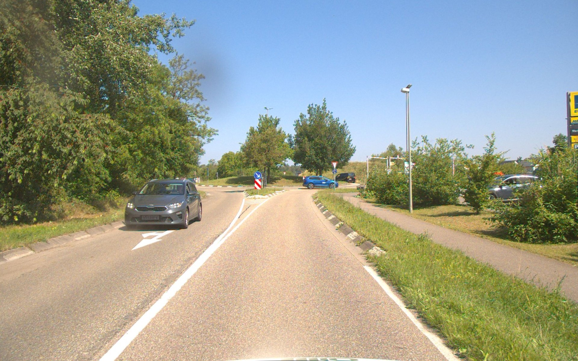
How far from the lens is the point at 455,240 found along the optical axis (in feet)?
43.3

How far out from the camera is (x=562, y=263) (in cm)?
961

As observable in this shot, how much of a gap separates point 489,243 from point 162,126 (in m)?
22.0

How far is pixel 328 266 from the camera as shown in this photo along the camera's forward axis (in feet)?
27.6

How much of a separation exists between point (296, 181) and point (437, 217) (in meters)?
49.6

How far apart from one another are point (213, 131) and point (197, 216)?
94.2 feet

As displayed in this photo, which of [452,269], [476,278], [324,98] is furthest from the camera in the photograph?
[324,98]

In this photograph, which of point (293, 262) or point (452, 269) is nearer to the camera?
point (452, 269)

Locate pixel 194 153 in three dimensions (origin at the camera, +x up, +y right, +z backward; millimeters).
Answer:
(2593, -10988, -54116)

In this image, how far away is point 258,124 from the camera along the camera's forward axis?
68.0 metres

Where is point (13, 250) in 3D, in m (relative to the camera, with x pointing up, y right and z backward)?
(-1.33, -5.36, -9.31)

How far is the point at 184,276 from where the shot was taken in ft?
24.5

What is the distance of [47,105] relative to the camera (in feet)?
49.0

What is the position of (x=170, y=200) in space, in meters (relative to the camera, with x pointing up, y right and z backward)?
(-0.67, -3.76, -14.78)

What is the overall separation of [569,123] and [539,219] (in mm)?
31289

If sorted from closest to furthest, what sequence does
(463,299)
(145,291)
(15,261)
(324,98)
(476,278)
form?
(463,299)
(145,291)
(476,278)
(15,261)
(324,98)

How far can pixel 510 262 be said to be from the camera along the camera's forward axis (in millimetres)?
9690

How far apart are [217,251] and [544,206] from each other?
9073mm

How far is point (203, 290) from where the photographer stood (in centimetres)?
662

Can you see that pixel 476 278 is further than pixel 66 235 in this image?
No

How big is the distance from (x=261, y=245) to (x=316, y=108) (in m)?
64.3

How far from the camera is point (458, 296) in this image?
5817 mm

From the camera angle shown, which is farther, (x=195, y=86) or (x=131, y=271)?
(x=195, y=86)
